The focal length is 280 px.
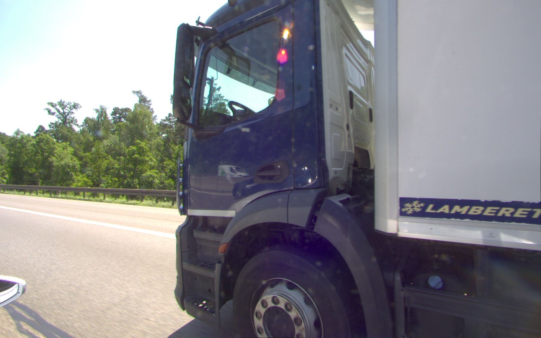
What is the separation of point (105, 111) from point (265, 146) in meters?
64.9

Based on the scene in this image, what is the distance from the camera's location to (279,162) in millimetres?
1987

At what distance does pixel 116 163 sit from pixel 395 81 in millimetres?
49475

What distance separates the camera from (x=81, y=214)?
35.1ft

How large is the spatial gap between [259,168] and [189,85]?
0.77 metres

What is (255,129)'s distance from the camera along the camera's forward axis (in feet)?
6.85

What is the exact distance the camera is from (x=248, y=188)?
2135 millimetres

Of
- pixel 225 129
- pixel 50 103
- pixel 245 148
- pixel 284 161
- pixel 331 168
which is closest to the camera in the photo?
pixel 331 168

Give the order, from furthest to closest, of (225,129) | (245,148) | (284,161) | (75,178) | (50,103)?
(50,103) > (75,178) > (225,129) > (245,148) > (284,161)

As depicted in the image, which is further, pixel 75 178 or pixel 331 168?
pixel 75 178

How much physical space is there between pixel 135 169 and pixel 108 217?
3231 centimetres

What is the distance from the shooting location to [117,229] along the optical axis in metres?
7.82

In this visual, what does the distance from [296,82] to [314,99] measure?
202mm

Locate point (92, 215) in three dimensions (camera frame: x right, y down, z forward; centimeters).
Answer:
(-674, 150, 1047)

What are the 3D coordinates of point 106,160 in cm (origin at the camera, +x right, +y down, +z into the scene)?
(-2451, -200, 4139)

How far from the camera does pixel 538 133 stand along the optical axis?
44.4 inches

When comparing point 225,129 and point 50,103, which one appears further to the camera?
point 50,103

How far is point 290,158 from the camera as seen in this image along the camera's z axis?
1.94 metres

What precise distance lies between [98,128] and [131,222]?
179 ft

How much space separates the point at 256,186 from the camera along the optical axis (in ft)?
6.87

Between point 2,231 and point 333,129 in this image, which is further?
point 2,231

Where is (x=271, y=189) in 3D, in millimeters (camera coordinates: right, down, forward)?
(3, 110, 2018)

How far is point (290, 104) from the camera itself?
6.35 feet
